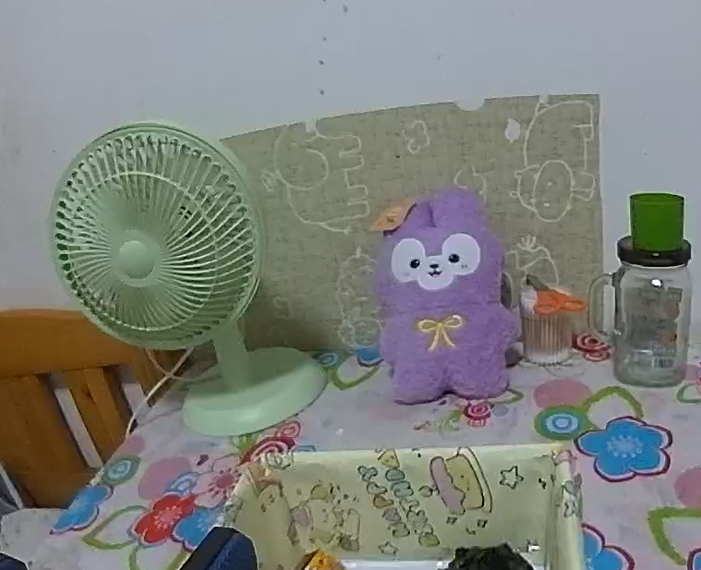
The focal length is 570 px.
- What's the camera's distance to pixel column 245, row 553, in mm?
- Roughly 107 millimetres
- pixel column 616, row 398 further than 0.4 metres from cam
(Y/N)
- Y
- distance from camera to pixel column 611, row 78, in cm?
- Roughly 54.3 centimetres
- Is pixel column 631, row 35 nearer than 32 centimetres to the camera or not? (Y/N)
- N
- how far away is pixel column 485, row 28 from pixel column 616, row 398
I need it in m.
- Roughly 0.411 metres
